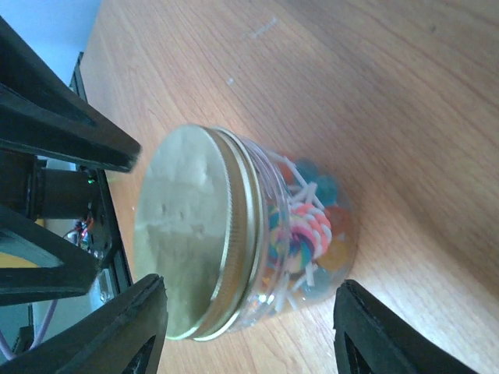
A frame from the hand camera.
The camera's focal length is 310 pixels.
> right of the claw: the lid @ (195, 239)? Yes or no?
no
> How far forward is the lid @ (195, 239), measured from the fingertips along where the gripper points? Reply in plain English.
Along the gripper's pointing direction, the lid @ (195, 239) lies ahead of the fingertips by 0.5 in.
